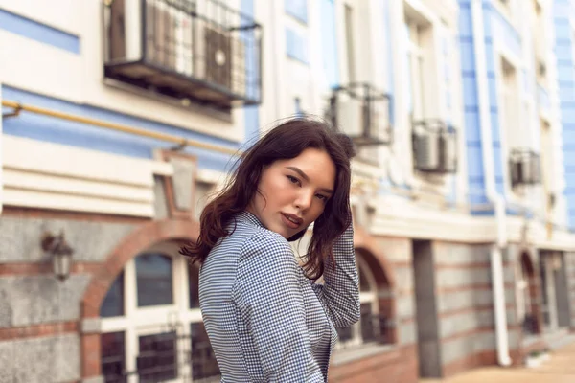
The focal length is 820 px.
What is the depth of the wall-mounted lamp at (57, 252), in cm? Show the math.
Opposite edges: (45, 232), (67, 278)
Physical size ≈ 29.7 cm
Apparent size = √((67 - 45)² + (278 - 232)²) = 51 px
Depth = focal length · physical size / apparent size = 820 · 29.7 / 51 = 477.5 cm
